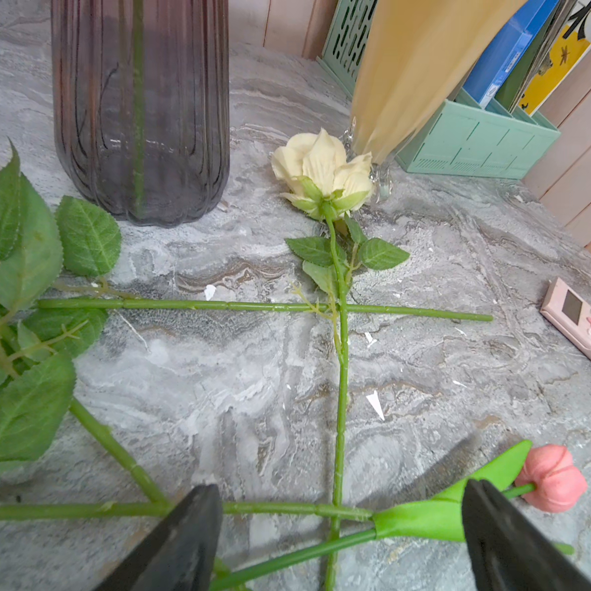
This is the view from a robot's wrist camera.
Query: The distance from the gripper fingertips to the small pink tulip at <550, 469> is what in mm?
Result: around 187 millimeters
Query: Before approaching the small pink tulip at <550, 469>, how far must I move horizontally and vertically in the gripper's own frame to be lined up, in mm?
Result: right 134 millimeters, down 98 millimeters
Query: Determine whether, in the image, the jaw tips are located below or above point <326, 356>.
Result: below
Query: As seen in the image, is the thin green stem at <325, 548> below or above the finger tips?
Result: below
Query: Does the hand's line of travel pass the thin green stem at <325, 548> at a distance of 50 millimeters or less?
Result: no
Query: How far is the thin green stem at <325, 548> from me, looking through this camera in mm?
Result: around 156 millimeters
